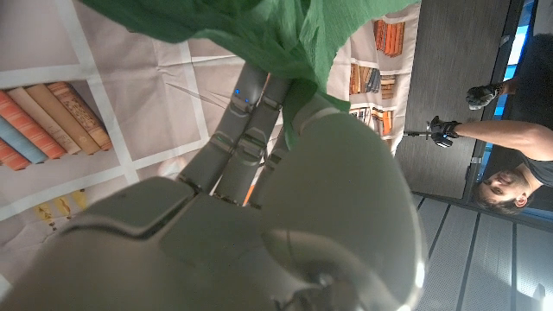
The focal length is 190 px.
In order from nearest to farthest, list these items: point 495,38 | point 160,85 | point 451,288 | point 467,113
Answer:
point 160,85 < point 451,288 < point 495,38 < point 467,113

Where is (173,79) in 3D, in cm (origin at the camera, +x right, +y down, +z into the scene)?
(-20.6, -14.7, 37.2)

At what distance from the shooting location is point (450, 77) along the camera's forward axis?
149.0 cm

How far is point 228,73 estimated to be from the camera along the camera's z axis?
437 millimetres

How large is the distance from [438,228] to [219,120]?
6.288 ft

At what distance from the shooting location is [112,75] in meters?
0.319

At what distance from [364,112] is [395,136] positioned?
28.9 centimetres

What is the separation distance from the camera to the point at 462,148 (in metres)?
1.581

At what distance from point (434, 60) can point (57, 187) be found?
2.115m

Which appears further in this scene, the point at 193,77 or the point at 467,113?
the point at 467,113

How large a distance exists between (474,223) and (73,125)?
7.639 feet

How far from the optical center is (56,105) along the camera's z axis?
0.288 m

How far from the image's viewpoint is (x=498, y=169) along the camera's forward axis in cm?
144.6

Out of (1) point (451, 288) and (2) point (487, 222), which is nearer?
(1) point (451, 288)

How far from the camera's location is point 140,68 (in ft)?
1.111

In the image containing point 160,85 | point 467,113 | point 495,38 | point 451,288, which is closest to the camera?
point 160,85

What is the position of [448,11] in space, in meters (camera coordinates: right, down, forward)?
(1.202, -0.990, 1.367)

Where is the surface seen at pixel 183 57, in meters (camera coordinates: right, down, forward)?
(-0.188, -0.189, 0.376)

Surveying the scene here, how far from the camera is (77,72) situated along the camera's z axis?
11.56 inches

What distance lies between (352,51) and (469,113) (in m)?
1.443

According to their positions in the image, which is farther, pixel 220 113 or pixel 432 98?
pixel 432 98

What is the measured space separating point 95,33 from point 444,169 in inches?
89.17

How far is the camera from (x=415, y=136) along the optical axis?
1.745 m
